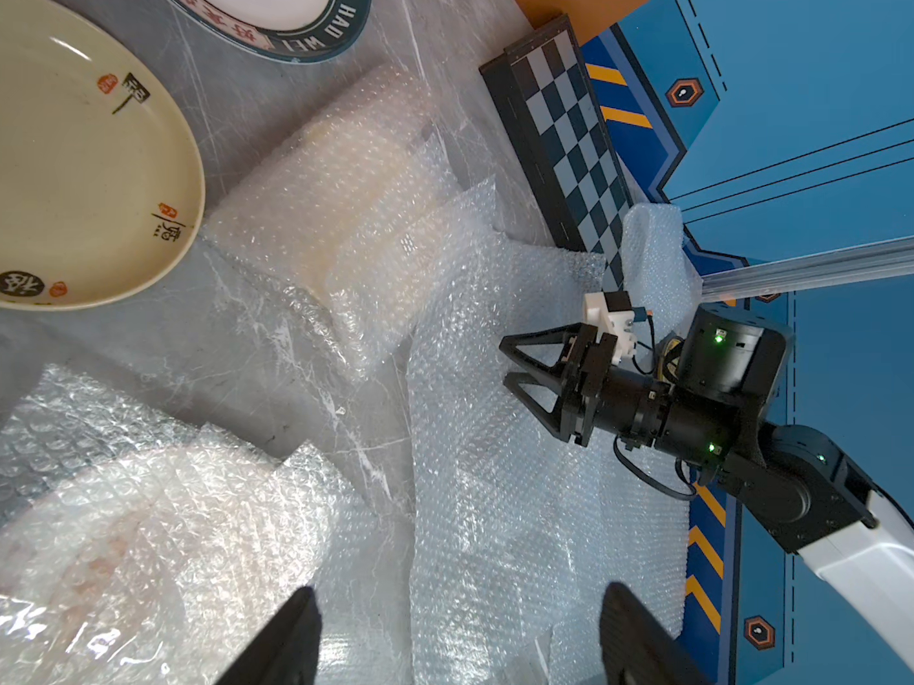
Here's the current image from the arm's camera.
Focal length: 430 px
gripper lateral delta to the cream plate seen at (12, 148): 0.230 m to the left
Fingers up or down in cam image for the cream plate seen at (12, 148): up
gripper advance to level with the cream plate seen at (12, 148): 0.181 m
